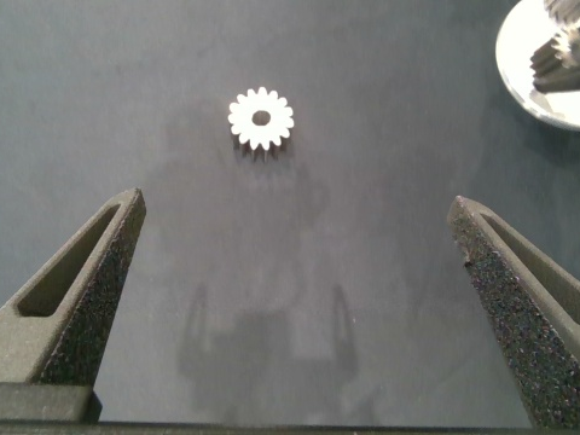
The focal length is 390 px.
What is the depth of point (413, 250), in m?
0.317
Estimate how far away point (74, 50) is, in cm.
34.3
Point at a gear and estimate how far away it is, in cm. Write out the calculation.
Position in the image: (260, 120)
Opposite edges: (231, 126), (291, 112)
Span in pixels = sqrt((291 - 231)^2 + (126 - 112)^2) = 62 px
True span: about 4.8 cm
Depth = focal length * true span / span in pixels = 390 * 4.8 / 62 = 30.2 cm
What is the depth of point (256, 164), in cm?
32.7
